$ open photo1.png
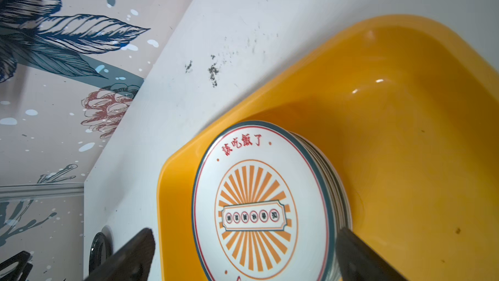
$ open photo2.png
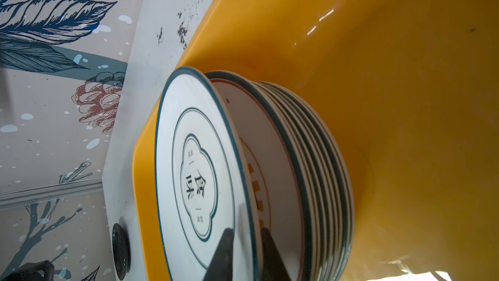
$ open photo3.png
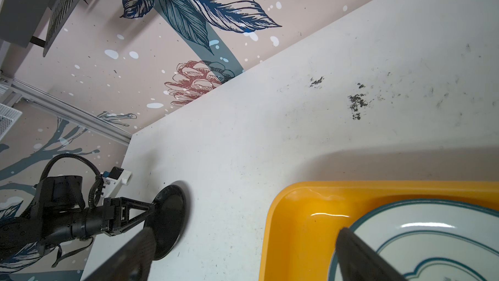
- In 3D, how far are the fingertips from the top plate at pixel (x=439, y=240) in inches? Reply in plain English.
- I estimate 7.3 inches.
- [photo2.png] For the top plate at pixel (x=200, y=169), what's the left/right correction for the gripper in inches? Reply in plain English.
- 1.3 inches to the left.
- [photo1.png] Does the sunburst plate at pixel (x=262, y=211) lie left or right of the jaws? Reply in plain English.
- right
